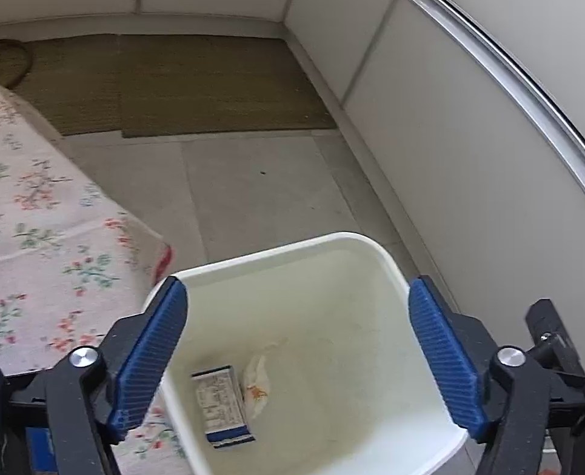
What's the spatial distance between the surface at (538, 374) and the surface at (159, 192) (inches)? Leave out the unit. Answer: 25.0
What's the spatial distance between the surface at (80, 172) and the surface at (147, 51) (inches)? Leave out the unit. Answer: 26.3
What's the spatial distance between the surface at (412, 369) and the surface at (370, 200) (inches)? Leave out the unit. Answer: 19.1
30 inches — is the surface at (412, 369) closer than that to the camera? Reply YES or NO. Answer: YES.
What distance separates the surface at (147, 51) from the camera (inches)? Leave out the unit. Answer: 31.8
Give the depth of the surface at (370, 200) relative to the camera. (Unit: inches) Leave out the unit. Answer: 30.2
